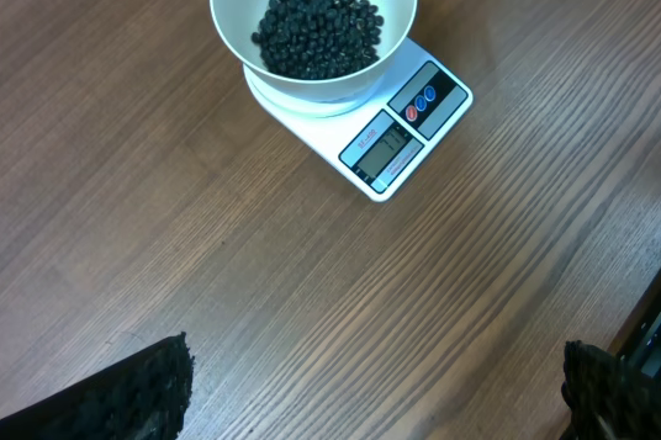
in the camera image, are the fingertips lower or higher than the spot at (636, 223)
lower
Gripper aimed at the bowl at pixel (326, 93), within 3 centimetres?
no
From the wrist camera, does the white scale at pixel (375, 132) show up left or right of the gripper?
left
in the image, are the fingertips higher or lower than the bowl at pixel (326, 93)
lower
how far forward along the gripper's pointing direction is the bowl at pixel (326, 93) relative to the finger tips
about 27 centimetres
